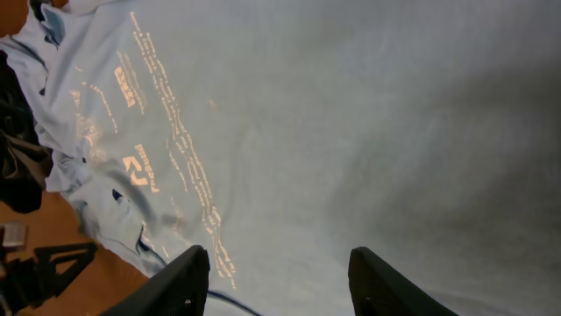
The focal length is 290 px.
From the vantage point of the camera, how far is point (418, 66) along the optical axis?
123 millimetres

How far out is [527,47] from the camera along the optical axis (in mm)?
101

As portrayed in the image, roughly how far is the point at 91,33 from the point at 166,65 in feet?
0.42

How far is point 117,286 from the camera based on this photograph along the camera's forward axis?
52.8 cm

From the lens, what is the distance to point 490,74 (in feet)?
0.36

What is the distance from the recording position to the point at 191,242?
0.30m

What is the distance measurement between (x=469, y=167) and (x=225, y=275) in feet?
0.77

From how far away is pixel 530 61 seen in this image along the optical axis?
0.334ft

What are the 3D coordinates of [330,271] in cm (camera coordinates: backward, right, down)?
(-19.3, 3.6, 7.8)

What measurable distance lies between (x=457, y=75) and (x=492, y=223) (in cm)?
6.7

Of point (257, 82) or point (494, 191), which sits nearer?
point (494, 191)

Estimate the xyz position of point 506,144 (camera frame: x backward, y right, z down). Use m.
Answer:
(-0.113, 0.092, -0.005)

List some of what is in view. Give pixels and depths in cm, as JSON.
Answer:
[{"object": "blue fabric", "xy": [351, 132], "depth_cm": 15.2}]

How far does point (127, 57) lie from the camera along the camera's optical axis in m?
0.26

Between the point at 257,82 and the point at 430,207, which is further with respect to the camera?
the point at 257,82

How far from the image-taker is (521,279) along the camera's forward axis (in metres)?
0.12

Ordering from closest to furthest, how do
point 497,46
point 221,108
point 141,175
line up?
point 497,46, point 221,108, point 141,175

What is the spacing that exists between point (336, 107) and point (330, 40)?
1.34 inches
